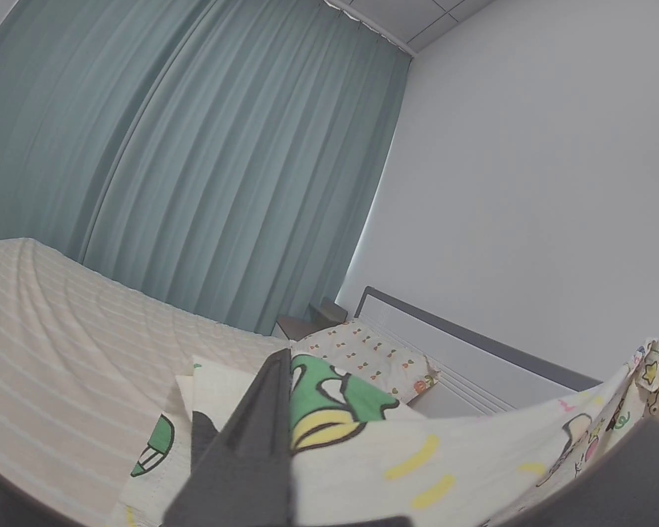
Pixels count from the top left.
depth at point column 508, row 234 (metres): 0.88
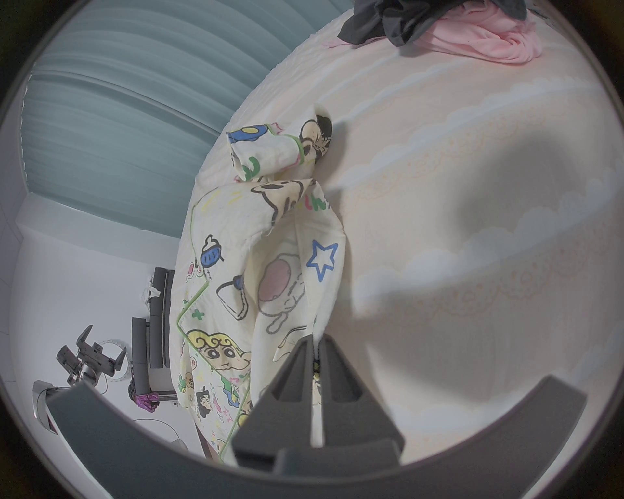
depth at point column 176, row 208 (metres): 1.54
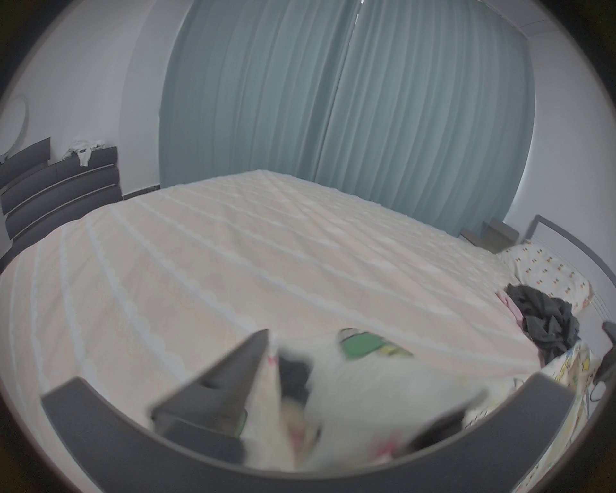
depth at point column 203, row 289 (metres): 0.18
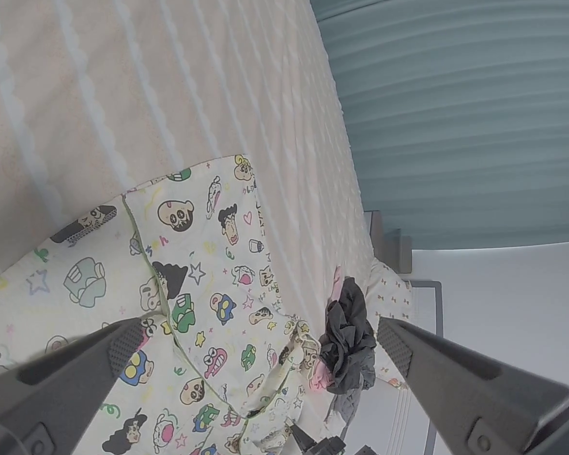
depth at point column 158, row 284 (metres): 0.26
